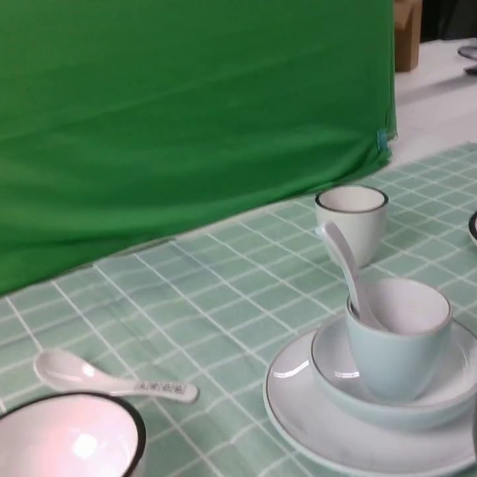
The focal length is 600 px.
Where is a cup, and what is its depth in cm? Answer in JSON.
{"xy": [395, 352], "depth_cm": 40.0}
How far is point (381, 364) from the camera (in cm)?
41.3
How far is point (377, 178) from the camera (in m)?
0.889
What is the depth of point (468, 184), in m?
0.854
